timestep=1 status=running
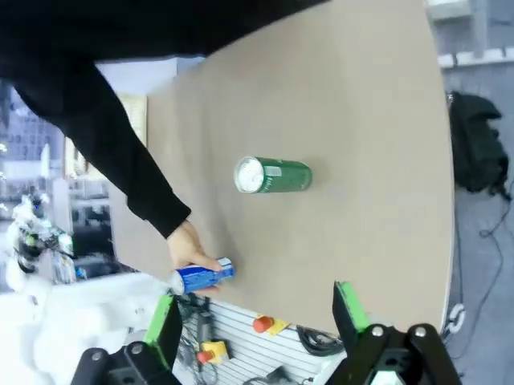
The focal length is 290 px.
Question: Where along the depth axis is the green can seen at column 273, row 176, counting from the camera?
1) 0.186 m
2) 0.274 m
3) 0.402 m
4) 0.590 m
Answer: 3

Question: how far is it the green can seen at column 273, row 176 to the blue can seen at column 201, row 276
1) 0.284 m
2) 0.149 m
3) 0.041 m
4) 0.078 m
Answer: 1

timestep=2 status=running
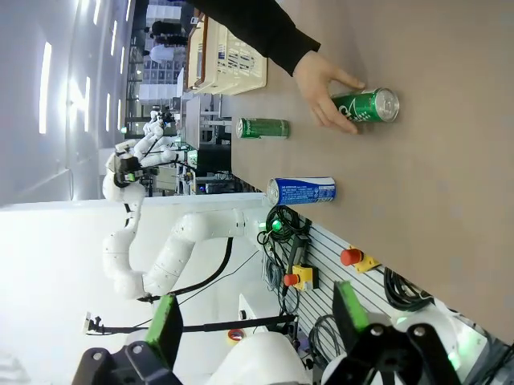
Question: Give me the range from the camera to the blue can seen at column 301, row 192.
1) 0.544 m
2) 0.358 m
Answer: 1

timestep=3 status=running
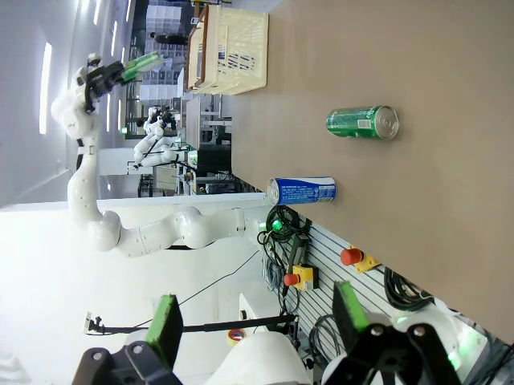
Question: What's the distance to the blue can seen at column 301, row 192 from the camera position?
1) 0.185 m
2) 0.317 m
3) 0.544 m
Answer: 3

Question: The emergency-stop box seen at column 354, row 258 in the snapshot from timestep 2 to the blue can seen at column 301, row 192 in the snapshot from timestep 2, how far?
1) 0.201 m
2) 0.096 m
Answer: 1

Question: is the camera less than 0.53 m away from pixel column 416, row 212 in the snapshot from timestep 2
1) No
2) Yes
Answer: 2

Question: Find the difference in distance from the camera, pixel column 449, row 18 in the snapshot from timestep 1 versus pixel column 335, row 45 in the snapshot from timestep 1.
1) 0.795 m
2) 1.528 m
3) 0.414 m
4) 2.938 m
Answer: 3

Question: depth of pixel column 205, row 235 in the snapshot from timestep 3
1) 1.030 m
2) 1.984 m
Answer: 1

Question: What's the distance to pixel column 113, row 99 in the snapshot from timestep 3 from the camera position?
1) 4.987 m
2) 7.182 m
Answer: 1

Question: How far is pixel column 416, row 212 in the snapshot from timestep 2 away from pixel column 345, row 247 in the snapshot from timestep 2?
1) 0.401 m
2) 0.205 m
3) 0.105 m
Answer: 1

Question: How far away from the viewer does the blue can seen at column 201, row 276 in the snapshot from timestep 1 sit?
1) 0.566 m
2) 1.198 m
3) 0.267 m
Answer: 1

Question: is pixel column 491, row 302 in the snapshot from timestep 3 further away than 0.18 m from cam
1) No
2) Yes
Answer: 2

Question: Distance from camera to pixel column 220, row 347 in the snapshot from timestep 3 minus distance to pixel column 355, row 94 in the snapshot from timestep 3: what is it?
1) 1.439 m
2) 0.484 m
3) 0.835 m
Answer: 1

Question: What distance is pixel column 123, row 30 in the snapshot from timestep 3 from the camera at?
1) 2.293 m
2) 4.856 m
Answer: 2

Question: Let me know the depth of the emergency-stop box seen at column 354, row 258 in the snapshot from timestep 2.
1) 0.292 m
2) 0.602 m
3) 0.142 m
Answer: 2

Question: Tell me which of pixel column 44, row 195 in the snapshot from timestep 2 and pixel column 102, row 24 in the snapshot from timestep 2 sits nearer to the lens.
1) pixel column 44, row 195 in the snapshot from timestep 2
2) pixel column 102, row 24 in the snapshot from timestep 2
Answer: 1

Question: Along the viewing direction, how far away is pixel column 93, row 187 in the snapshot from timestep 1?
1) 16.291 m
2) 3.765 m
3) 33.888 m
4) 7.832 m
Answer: 2

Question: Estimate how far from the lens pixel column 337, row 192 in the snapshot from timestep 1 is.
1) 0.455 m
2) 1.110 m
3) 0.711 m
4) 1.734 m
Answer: 1

